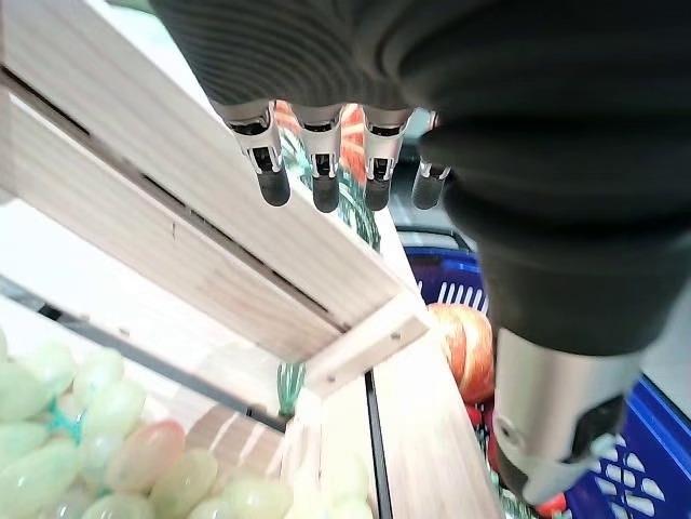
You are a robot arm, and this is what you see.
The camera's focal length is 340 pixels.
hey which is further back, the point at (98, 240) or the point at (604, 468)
point at (604, 468)
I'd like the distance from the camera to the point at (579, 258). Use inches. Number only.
1.9
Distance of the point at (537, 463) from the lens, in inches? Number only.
3.1
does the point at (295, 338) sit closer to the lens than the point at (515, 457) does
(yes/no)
no
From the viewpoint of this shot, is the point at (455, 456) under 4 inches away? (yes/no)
no
